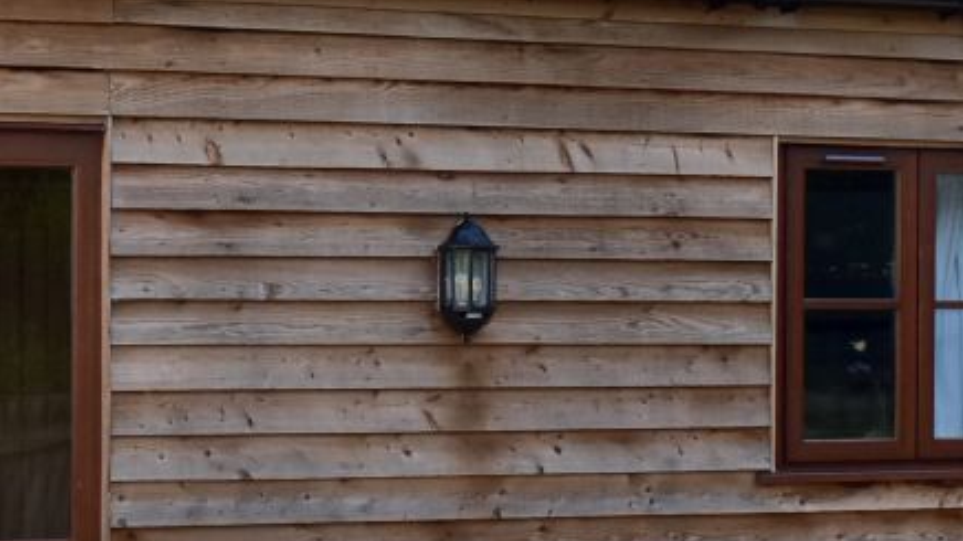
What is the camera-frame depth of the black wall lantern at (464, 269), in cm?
793.0
